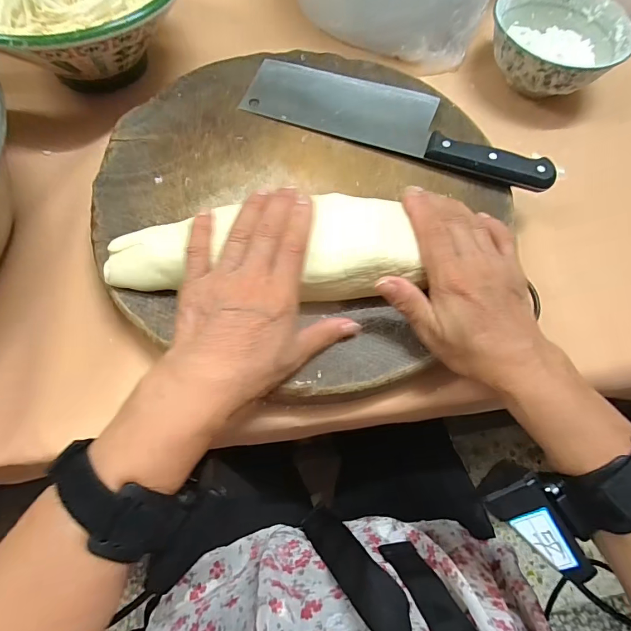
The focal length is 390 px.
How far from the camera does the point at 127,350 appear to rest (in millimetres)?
320

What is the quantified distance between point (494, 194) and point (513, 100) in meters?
0.194

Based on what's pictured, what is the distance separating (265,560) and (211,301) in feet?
0.728

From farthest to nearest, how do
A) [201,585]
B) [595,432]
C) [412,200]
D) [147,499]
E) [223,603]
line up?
[201,585]
[223,603]
[412,200]
[595,432]
[147,499]

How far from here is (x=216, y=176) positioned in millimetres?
345

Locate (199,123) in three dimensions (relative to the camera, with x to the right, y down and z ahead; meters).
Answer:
(-0.108, -0.180, 0.369)

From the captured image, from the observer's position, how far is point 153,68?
461 millimetres

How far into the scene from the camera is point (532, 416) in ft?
0.823

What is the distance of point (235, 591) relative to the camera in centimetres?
32.6

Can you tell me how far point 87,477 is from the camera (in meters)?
0.202

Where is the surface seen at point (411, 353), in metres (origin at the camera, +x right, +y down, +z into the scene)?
(0.070, 0.028, 0.287)

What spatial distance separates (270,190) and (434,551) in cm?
31.5

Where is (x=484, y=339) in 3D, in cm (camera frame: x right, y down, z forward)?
(11.0, 1.6, 25.5)

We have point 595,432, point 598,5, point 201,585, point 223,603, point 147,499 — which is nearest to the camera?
point 147,499

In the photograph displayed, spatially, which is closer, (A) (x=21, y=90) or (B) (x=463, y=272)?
(B) (x=463, y=272)

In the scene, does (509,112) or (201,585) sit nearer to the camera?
(201,585)

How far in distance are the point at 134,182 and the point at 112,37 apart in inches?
4.96

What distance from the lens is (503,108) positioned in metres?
0.456

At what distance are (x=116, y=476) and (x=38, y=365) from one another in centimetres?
16.0

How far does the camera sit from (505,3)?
1.443 feet

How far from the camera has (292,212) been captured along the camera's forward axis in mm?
263

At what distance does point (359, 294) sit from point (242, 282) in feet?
0.273

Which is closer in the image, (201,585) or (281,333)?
(281,333)
